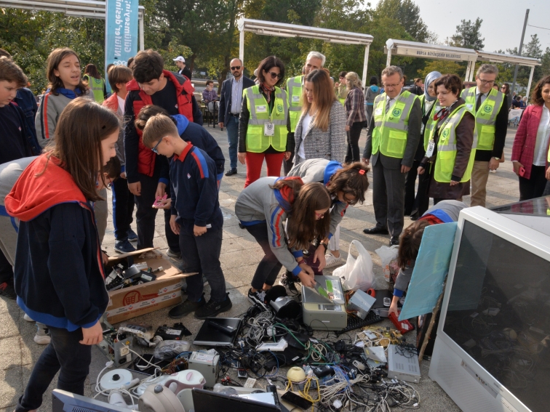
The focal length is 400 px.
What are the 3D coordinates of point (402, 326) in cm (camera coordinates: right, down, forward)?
(97, 92, 302)

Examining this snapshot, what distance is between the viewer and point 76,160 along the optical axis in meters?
1.72

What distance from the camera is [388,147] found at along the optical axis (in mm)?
4317

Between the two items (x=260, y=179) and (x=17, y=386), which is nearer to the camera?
(x=17, y=386)

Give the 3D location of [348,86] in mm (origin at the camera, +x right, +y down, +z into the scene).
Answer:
(1454, -2359, 7828)

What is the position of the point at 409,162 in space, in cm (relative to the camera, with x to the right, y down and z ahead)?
(142, -46, 419)

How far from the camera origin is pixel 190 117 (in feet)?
12.2

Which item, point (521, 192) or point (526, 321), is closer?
point (526, 321)

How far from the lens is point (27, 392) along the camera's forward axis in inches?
80.1

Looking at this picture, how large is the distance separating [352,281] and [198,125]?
189 centimetres

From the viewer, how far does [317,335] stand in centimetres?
297

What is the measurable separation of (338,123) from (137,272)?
2308mm

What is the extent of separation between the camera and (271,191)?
2.93 m

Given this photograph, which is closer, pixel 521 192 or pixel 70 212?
pixel 70 212

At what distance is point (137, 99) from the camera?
3.46 metres

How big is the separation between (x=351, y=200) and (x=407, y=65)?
3916 cm

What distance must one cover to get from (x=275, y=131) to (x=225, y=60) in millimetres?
25333

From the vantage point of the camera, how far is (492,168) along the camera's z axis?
16.6ft

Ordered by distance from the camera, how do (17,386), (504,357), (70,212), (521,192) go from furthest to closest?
(521,192) → (17,386) → (504,357) → (70,212)

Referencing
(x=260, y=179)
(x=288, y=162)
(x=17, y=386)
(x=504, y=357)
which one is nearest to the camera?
(x=504, y=357)

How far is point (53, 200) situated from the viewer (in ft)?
5.32

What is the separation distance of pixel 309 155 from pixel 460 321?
90.3 inches

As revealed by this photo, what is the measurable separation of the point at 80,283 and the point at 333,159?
2.83 metres
